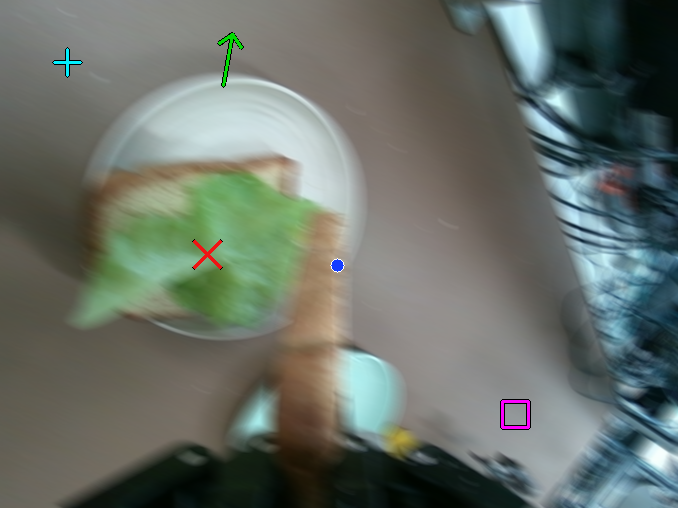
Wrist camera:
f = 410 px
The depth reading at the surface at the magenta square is 0.78 m.
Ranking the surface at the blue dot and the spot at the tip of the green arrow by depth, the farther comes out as the spot at the tip of the green arrow.
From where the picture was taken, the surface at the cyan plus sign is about 0.24 m away.
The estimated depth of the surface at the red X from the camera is 0.26 m.
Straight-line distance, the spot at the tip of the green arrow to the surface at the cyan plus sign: 0.10 m.
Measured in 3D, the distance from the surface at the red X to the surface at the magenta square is 0.73 m.
